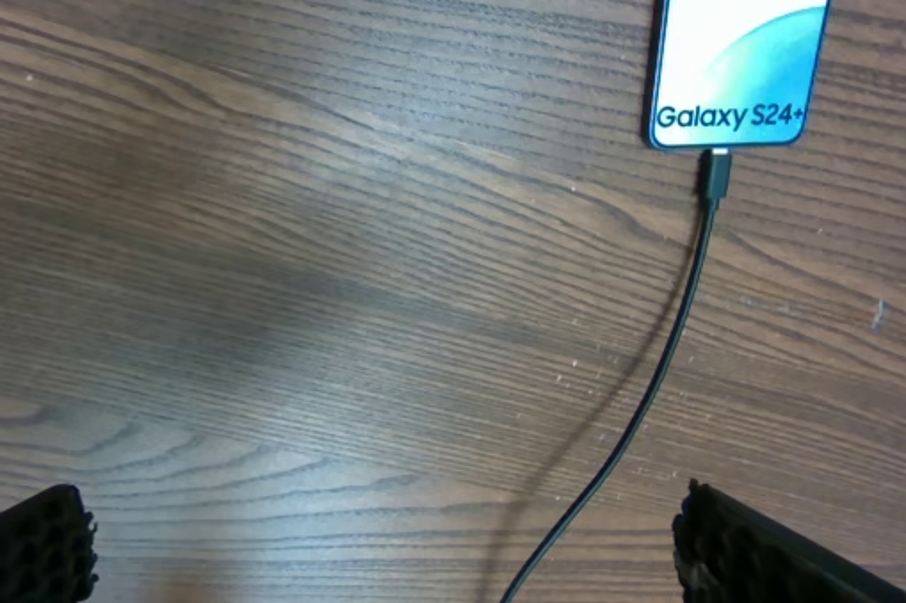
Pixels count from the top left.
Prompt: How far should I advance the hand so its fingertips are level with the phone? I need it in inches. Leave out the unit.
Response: 7.9

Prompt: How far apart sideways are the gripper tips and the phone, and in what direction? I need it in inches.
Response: 6.2 right

